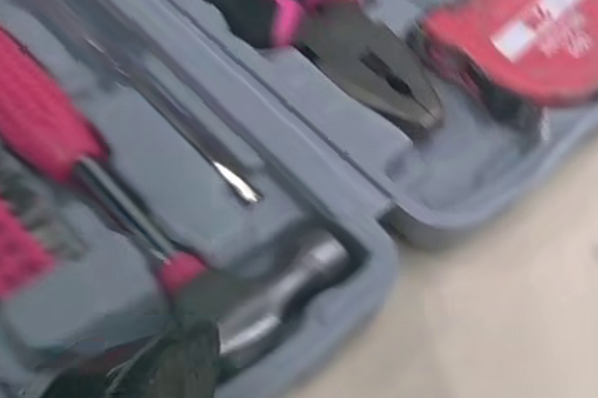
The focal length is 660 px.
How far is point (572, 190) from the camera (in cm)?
18.7
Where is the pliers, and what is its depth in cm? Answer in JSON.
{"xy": [325, 25], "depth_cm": 20.4}
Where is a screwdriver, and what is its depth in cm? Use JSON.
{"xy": [7, 87], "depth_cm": 18.4}
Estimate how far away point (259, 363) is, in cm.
15.1
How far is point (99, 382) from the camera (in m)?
0.070
